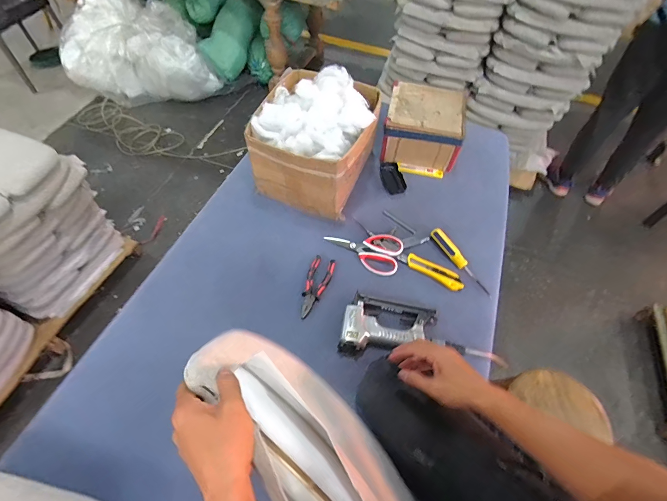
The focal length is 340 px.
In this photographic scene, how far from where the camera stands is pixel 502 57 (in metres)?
1.575

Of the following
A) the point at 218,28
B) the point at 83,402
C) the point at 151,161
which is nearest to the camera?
the point at 83,402

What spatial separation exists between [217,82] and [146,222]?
1186 mm

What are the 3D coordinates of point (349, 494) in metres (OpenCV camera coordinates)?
(0.017, 0.258, 0.359)

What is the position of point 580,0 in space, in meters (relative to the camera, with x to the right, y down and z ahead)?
(0.875, -0.885, 1.198)

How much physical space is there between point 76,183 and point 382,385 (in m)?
1.339

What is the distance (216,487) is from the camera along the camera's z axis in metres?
0.298

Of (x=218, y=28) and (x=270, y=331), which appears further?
(x=218, y=28)

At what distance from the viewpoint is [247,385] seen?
0.387m

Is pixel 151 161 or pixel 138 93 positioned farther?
pixel 138 93

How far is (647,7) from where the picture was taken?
1.330 meters

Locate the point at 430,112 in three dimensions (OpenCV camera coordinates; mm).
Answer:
(273, -387, 950)

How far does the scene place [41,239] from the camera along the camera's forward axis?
118.8 centimetres

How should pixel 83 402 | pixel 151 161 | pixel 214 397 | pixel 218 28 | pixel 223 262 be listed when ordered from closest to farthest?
pixel 214 397 → pixel 83 402 → pixel 223 262 → pixel 151 161 → pixel 218 28

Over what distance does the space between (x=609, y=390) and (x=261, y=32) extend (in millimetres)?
2777

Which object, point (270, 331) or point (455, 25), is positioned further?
point (455, 25)

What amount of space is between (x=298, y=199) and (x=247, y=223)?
143mm

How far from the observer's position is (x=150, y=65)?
217.5 cm

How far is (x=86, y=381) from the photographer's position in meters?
0.587

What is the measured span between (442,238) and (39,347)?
157.6 cm

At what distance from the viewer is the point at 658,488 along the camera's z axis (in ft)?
1.106

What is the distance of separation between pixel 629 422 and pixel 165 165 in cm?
253.1

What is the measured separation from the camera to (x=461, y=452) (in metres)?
0.499
